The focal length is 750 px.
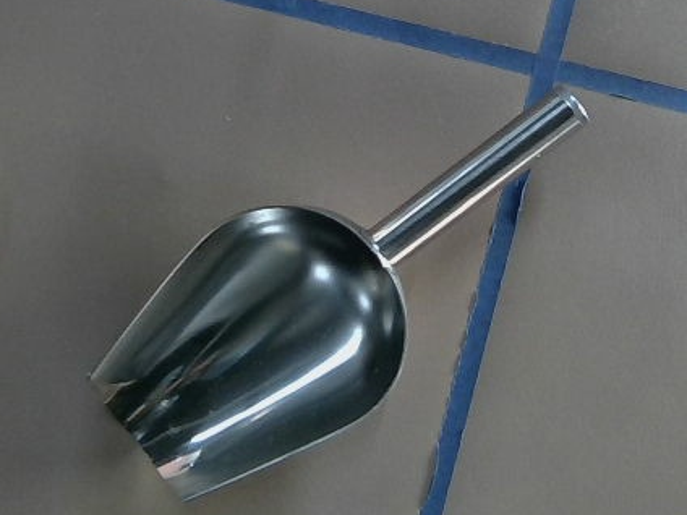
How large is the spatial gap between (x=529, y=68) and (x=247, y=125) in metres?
0.129

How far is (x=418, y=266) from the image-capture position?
339mm

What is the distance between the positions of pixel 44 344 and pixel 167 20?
159 mm

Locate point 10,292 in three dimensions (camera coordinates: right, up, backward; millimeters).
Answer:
(-153, -16, -350)

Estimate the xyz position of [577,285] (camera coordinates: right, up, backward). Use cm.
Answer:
(10.5, -1.3, -33.6)

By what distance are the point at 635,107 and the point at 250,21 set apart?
6.97 inches

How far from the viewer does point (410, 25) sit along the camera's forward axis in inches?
13.02

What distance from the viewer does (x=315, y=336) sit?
30.8cm

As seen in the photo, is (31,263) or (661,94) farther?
(31,263)

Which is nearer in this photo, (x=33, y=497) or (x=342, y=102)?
(x=342, y=102)

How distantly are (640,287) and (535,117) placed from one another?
107 mm

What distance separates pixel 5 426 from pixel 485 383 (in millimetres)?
222

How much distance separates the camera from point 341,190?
338mm

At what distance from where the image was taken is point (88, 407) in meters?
0.352

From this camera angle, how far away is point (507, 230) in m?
0.335

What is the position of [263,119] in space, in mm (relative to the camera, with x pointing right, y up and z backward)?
(-36, 63, -338)

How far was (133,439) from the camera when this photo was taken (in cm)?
35.2

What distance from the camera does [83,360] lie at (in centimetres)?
35.1

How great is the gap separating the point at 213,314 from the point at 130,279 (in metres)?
0.059

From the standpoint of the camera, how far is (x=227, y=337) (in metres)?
0.313
